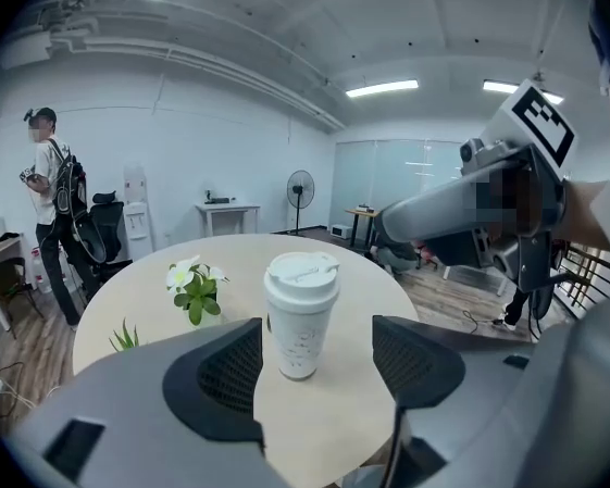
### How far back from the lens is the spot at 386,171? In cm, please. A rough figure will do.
309 cm.

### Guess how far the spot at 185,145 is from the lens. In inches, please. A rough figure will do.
72 in.

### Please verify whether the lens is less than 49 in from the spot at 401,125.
No.

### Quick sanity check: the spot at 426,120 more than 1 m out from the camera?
Yes.

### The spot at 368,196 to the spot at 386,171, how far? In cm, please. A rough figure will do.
69 cm.

